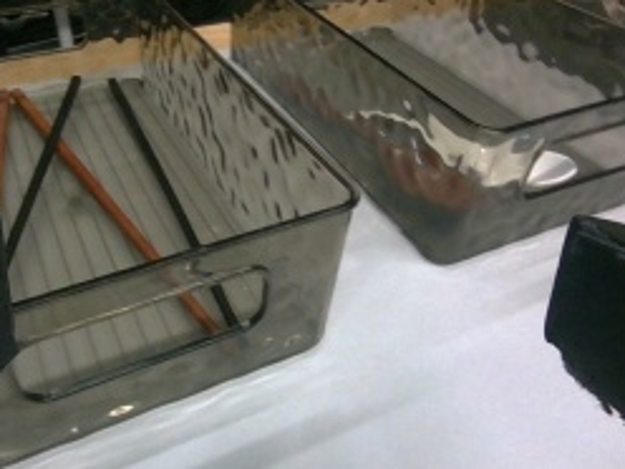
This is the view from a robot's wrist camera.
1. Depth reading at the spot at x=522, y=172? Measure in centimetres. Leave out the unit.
25.3
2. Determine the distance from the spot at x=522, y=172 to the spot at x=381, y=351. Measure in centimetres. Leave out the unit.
10.0
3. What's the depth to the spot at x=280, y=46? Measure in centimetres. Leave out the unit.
34.7
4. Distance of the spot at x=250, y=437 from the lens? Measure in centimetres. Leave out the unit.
19.8
